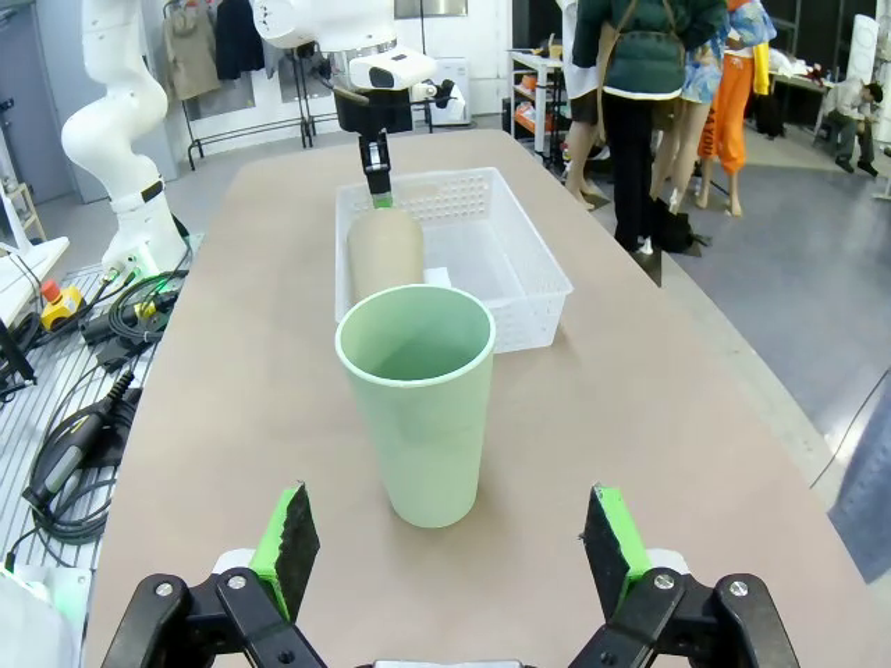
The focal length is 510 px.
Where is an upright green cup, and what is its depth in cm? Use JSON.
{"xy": [418, 404], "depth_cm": 24.9}
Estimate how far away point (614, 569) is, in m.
0.10
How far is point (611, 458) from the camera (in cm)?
38.9
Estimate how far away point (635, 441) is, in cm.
40.0
